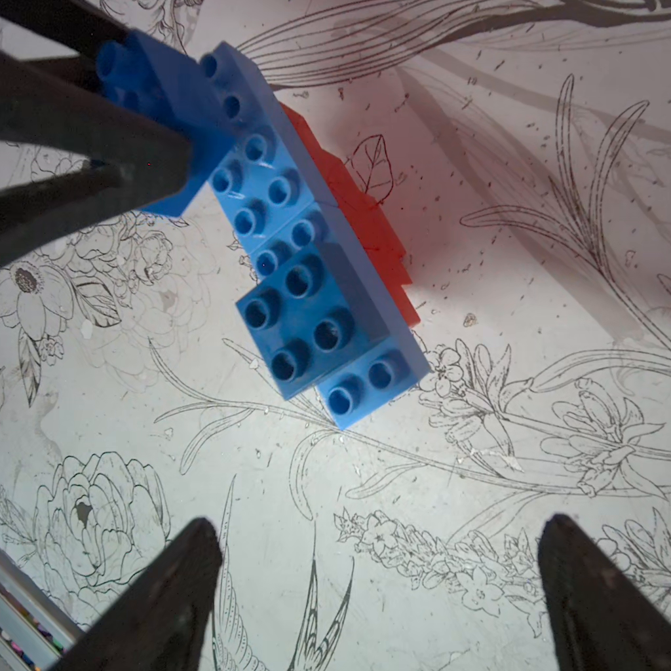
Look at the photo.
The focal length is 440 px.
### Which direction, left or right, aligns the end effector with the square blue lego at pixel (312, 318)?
left

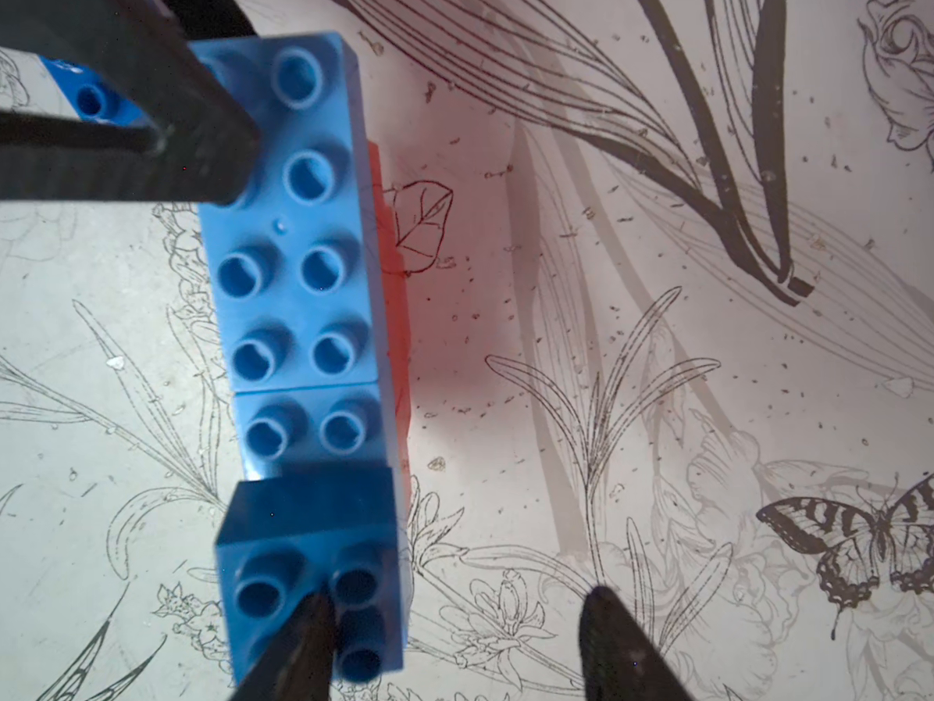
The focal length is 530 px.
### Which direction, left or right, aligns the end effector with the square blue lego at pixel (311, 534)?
left

